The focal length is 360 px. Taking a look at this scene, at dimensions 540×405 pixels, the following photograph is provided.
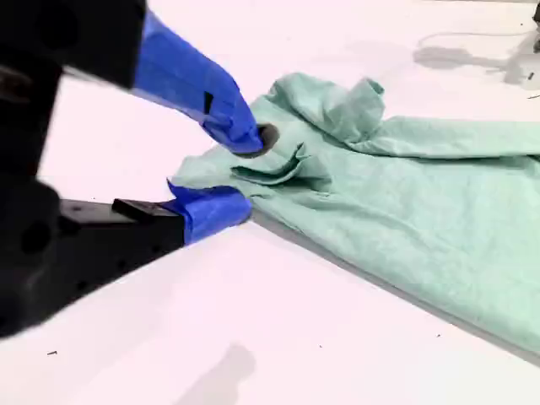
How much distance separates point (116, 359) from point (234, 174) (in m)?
0.122

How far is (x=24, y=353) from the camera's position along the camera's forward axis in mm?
176

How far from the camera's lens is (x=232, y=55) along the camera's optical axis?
435 mm

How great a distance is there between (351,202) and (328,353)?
0.277ft

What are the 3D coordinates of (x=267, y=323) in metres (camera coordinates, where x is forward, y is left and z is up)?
(0.170, 0.010, -0.066)

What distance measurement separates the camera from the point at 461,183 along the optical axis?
20.3cm

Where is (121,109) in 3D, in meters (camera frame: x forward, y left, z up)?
(0.360, 0.164, 0.093)

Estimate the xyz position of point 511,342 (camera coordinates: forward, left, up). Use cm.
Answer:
(14.6, -8.7, -6.3)

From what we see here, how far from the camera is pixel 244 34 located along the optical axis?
0.486 metres

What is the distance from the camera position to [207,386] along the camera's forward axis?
153mm

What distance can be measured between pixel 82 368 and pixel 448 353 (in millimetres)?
158

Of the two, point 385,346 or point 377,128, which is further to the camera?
point 377,128

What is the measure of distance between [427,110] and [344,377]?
0.225 metres

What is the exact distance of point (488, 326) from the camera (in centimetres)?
15.0

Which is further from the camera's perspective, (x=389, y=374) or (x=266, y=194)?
(x=266, y=194)

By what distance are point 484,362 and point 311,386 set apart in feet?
0.224

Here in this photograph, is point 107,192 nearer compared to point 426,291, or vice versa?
point 426,291

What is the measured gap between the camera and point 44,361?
171 mm

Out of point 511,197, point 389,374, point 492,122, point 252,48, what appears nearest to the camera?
point 389,374

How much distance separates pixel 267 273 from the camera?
190mm

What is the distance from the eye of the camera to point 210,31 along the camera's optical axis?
0.511m

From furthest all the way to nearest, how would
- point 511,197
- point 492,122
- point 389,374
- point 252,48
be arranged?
point 252,48
point 492,122
point 511,197
point 389,374

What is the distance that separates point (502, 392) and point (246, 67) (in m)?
0.375
